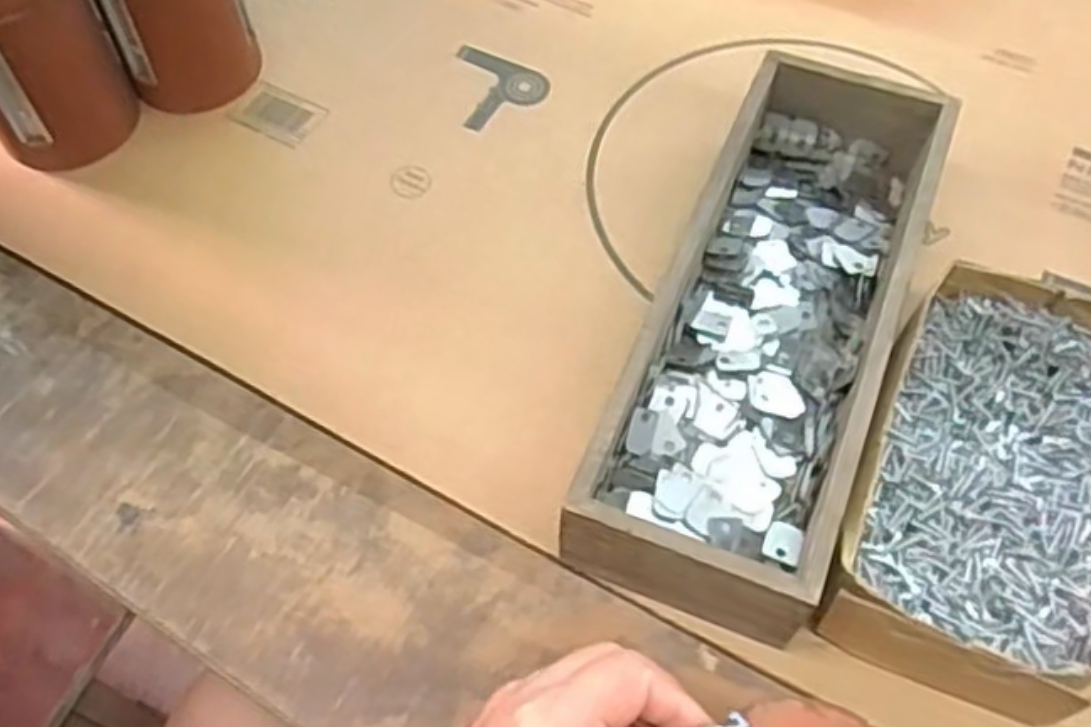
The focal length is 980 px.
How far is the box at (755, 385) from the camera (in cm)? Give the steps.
Endpoints: (834, 68), (676, 608)
Real span ≈ 26.5 cm
Span in pixels = √((834 - 676)² + (608 - 68)²) = 563 px
Distance = focal length · real span / span in pixels = 980 · 26.5 / 563 = 46.1 cm
